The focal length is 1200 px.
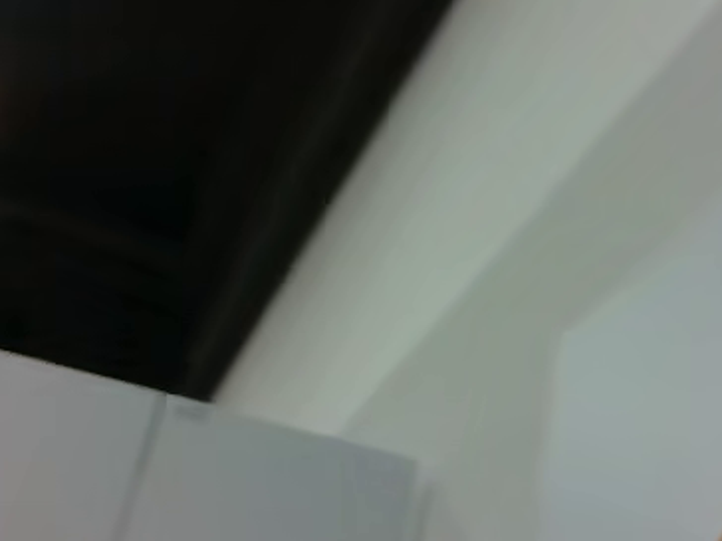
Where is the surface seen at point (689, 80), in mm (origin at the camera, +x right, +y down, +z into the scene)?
(300, -175, 1084)

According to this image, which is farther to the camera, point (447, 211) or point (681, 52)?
point (447, 211)

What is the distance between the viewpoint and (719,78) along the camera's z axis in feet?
3.36

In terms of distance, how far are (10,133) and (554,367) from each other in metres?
3.37

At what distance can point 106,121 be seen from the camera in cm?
406.0

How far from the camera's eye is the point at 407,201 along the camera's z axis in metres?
1.98

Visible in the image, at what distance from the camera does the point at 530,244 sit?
137.3cm

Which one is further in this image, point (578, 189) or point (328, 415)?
point (328, 415)

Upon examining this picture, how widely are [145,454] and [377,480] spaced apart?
0.29 m

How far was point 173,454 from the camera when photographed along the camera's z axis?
1530 millimetres

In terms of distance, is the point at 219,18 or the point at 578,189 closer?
the point at 578,189

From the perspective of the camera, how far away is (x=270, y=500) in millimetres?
1523

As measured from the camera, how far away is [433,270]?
1.73m

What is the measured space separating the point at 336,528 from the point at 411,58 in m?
1.06

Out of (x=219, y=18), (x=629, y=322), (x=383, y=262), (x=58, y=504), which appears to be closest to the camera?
(x=629, y=322)

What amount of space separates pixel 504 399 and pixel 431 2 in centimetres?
105.0

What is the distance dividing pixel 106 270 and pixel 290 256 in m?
1.71

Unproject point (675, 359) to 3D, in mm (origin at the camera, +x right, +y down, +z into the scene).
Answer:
(253, 72, 949)

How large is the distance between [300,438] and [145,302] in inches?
115.37

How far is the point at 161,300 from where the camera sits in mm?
4409

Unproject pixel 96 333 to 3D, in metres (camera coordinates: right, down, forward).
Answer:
(-0.961, 0.234, 4.497)

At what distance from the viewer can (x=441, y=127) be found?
1916 millimetres

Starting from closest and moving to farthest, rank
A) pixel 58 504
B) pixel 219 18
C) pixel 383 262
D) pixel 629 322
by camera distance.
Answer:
pixel 629 322, pixel 58 504, pixel 383 262, pixel 219 18
